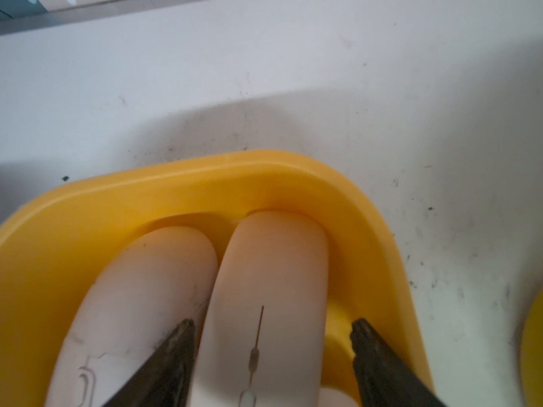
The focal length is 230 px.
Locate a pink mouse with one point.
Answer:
(274, 267)

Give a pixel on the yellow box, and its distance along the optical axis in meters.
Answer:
[196, 176], 0.092 meters

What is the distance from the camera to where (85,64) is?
0.592ft

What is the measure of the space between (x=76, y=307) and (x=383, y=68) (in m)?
0.236

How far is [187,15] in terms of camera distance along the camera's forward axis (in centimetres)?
18.4

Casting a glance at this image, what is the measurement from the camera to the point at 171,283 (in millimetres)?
106

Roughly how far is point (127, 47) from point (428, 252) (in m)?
0.260

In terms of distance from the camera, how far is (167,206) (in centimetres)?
10.8

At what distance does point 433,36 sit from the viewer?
16.8cm

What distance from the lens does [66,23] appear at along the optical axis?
0.206 metres

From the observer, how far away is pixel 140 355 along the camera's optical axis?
9.2 centimetres

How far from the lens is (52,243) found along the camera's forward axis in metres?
0.101

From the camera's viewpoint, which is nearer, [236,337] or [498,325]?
[236,337]

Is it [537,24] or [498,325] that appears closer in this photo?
[498,325]

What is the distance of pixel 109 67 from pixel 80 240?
5.52 inches

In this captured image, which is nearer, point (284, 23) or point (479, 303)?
point (479, 303)

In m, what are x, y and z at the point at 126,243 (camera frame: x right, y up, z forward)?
(-0.080, -0.021, 0.127)

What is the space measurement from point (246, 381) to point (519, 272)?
0.558 feet

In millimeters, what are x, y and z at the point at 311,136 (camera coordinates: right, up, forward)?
(28, 44, 159)
